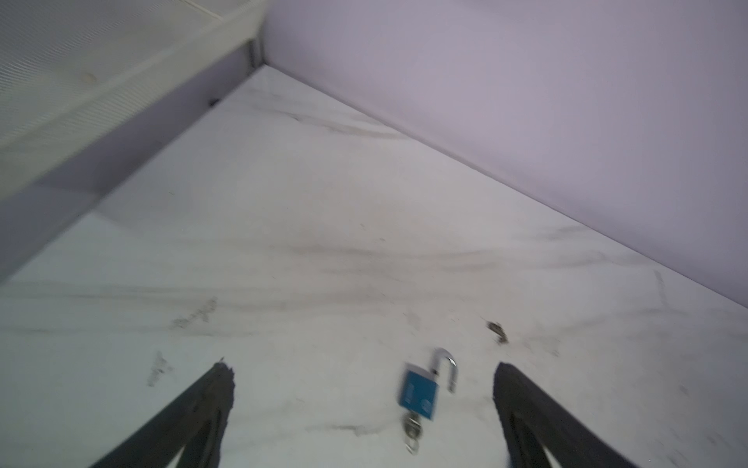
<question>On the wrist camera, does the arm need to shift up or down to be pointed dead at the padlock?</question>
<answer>Down</answer>
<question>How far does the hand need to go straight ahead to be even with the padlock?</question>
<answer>~126 millimetres</answer>
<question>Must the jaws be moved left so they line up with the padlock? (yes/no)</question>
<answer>No</answer>
